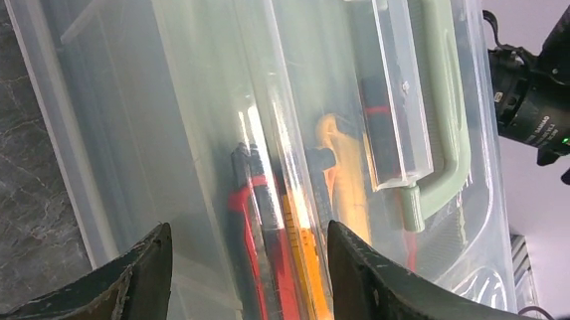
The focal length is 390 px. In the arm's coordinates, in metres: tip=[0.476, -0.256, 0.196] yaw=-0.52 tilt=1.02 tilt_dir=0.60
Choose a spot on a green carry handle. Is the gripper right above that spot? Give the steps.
Green carry handle: pixel (443, 90)
Where the gripper would land: (113, 208)
Error right in the picture ≈ 0.097 m
Error up in the picture ≈ 0.065 m
Picture right, in the arm's axes = (cos(yaw), sin(yaw)) = (cos(-0.52), sin(-0.52)) = (0.868, -0.497)
Picture up, in the arm's axes = (-sin(yaw), cos(yaw)) = (0.497, 0.868)
Move = error right × picture right + error up × picture up = 0.097 × (0.868, -0.497) + 0.065 × (0.497, 0.868) = (0.117, 0.008) m
Target = tip + move = (0.476, -0.256) + (0.117, 0.008) = (0.593, -0.248) m
Distance to move = √(0.117² + 0.008²) = 0.117 m
Lined up (within 0.02 m)? 0.117 ≥ 0.02, so no
